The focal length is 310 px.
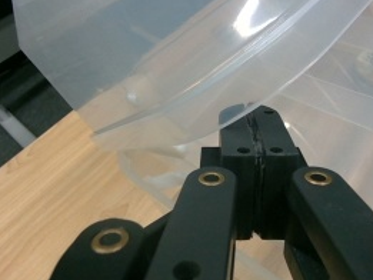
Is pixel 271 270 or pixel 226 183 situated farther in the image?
pixel 271 270

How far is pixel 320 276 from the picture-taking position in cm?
6.9

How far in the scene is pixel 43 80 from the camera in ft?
5.899

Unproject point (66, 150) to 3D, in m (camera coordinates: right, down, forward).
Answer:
(-0.144, 0.013, 0.397)

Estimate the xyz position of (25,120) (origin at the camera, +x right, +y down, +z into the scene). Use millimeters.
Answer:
(-776, -95, 1603)

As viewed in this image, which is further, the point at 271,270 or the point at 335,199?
the point at 271,270

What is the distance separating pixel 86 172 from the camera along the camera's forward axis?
14.38 inches

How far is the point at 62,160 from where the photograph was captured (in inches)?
15.21

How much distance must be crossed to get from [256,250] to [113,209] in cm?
14.9

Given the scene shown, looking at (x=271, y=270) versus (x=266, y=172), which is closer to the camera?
(x=266, y=172)

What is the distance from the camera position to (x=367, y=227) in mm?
56

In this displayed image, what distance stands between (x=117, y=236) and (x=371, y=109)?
333 millimetres

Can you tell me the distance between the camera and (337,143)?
0.986ft

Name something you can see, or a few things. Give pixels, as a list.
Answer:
- raised lid (206, 49)

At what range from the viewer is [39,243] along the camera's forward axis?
1.049ft

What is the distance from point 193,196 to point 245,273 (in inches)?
8.09

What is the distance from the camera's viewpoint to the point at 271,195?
86mm

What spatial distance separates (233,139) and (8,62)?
211.1 cm
